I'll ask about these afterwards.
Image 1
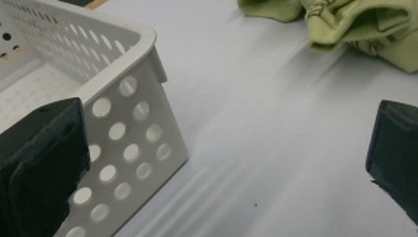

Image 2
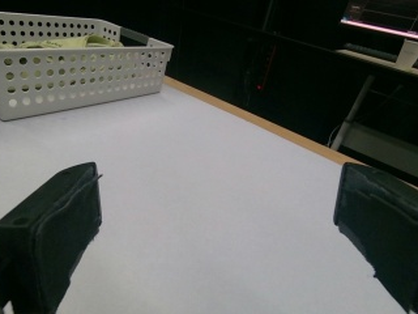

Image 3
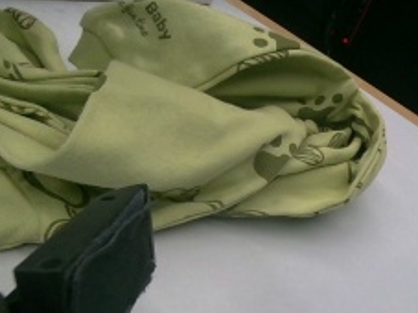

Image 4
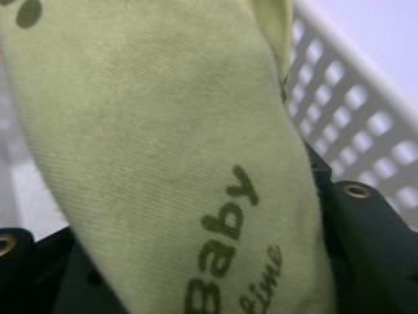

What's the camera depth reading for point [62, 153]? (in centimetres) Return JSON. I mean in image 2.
{"answer_cm": 29.3}

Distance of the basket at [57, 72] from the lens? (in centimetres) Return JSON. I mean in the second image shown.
{"answer_cm": 33.8}

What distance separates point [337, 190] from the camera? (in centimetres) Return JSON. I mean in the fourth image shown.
{"answer_cm": 8.3}

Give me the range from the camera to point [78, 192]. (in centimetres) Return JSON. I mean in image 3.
{"answer_cm": 18.6}

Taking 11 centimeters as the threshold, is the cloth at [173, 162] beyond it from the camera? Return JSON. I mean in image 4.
{"answer": false}

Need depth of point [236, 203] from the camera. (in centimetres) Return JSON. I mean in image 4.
{"answer_cm": 6.1}

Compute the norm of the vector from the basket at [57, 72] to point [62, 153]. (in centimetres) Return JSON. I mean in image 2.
{"answer_cm": 11.4}

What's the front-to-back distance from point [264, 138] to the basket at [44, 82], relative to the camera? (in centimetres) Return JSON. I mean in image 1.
{"answer_cm": 12.7}

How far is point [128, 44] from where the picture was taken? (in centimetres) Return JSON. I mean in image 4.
{"answer_cm": 5.6}

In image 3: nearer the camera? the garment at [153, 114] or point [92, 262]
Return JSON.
{"answer": "point [92, 262]"}

